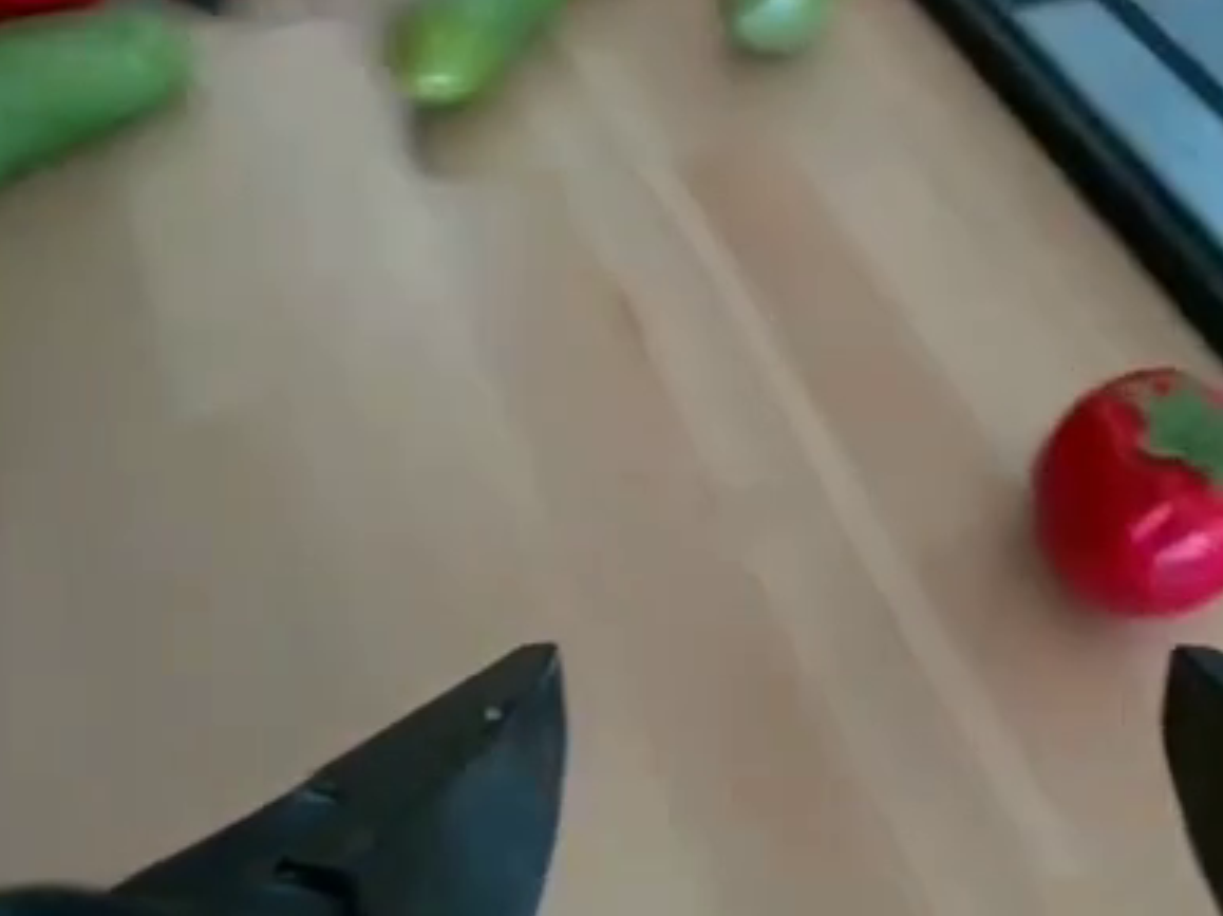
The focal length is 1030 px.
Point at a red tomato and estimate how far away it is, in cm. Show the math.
Location: (1154, 461)
Edge pixels: (1158, 369), (1158, 613)
Apparent size = 613 - 369 = 244 px
True size ≈ 6.6 cm
Depth = focal length * true size / apparent size = 1030 * 6.6 / 244 = 27.9 cm
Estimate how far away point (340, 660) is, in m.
0.283
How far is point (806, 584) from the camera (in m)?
0.307
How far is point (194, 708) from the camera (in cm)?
27.2
